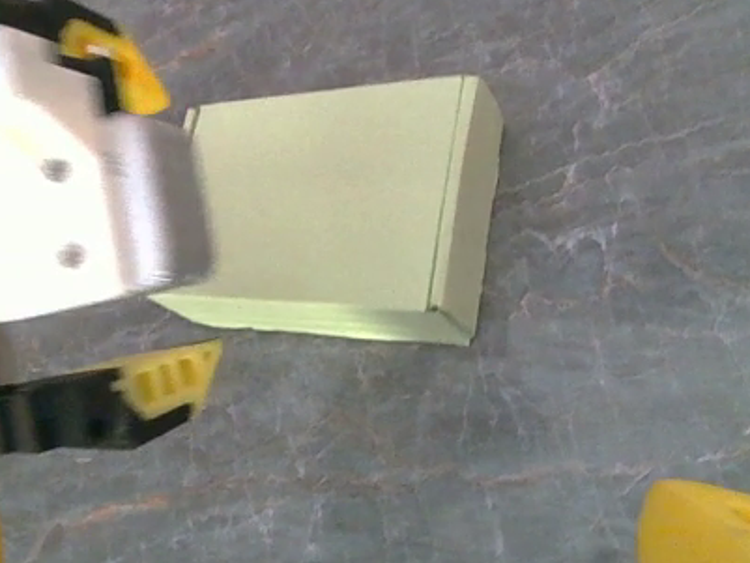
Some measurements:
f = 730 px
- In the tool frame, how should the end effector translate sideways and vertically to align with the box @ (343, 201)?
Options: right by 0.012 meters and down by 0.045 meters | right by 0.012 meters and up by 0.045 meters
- right by 0.012 meters and down by 0.045 meters
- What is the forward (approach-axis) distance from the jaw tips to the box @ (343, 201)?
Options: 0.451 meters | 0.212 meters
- 0.212 meters
